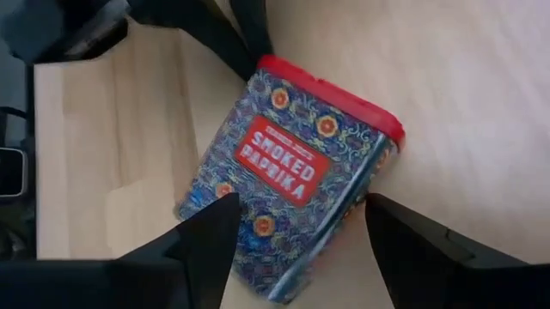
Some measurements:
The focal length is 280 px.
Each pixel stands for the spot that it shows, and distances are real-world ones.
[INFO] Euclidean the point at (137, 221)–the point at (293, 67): 15.5cm
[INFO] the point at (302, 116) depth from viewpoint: 10.6cm
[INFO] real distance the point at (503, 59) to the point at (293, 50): 9.7cm
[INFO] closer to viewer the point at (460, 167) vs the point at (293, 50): the point at (460, 167)
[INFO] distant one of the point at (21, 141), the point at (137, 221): the point at (21, 141)
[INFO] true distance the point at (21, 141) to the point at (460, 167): 34.9cm
